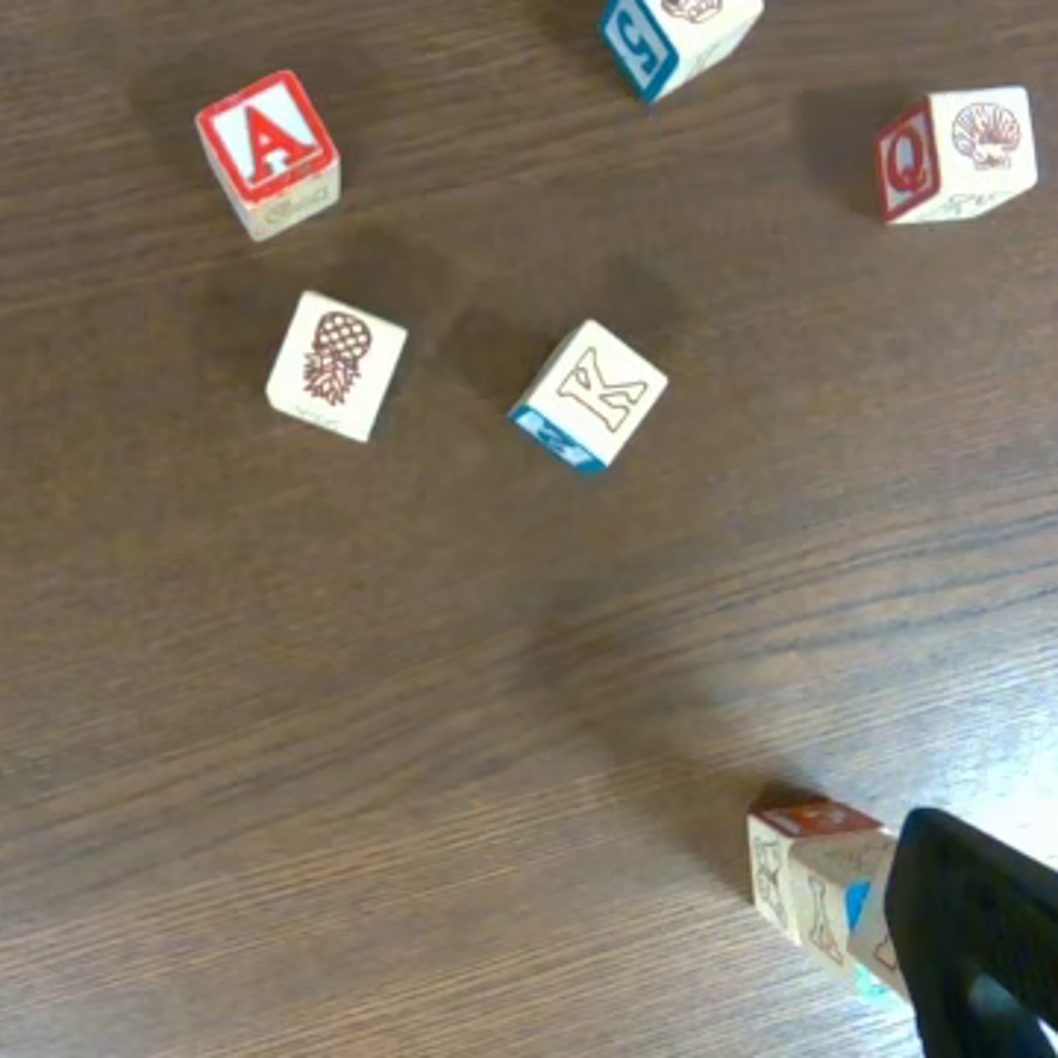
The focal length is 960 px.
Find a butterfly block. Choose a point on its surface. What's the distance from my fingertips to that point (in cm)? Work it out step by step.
Where the fingertips would meet: at (420, 869), depth ≈ 9.5 cm
Butterfly block: at (265, 142), depth ≈ 26.3 cm
Ahead = object depth - fingertip depth = 26.3 - 9.5 = 16.8 cm
Right of the fingertips ≈ -4.4 cm
Down from the fingertips ≈ -14.1 cm
Straight-line distance = √(ahead² + right² + down²) = √(16.8² + (-4.4)² + (-14.1)²) = 22.4 cm
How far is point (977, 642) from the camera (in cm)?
30.7
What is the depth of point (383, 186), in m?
0.297
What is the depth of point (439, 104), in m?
0.300
